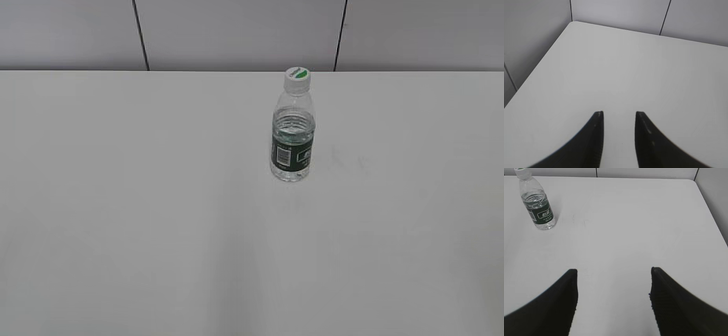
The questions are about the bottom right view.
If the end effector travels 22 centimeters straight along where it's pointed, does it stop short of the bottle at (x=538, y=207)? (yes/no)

Yes.

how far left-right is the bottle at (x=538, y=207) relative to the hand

My estimate is 7.1 inches left.

